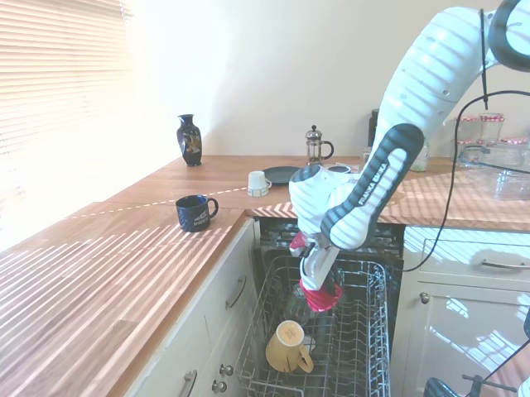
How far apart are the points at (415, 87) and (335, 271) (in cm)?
48.7
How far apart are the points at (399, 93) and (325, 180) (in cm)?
21.7
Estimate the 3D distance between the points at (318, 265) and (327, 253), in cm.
4.8
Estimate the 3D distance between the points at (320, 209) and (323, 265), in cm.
14.5
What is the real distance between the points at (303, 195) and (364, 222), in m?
0.145
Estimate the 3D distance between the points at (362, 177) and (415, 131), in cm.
10.9
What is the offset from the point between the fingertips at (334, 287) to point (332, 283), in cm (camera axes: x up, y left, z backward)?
1.8, 1.0, 2.8
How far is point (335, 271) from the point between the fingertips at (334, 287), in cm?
5.4
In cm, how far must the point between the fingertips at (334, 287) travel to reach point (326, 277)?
5.6
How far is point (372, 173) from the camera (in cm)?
54.4
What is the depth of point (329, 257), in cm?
77.7
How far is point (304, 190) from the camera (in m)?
0.671
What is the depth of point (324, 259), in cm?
75.9
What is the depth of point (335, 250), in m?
0.807
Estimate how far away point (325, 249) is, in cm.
75.6
